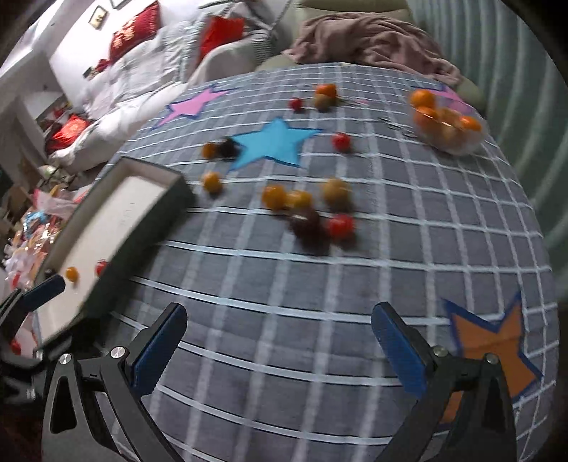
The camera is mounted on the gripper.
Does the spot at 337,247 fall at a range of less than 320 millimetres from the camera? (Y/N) Y
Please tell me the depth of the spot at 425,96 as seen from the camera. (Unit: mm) 208
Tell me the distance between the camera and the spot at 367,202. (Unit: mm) 186
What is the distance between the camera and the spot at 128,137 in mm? 1114
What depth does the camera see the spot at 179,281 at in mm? 172
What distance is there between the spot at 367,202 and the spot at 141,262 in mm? 227
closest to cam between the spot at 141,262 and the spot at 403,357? spot at 403,357
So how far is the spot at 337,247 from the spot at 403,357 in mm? 106
